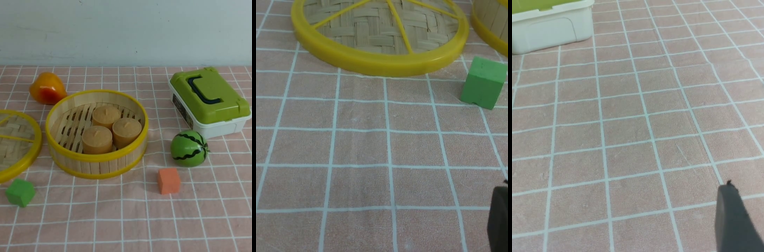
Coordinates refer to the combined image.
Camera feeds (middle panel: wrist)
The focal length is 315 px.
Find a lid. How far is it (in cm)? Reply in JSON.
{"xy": [377, 59], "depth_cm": 33.2}
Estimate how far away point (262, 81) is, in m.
0.31
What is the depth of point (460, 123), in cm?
30.2
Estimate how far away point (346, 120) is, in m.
0.29
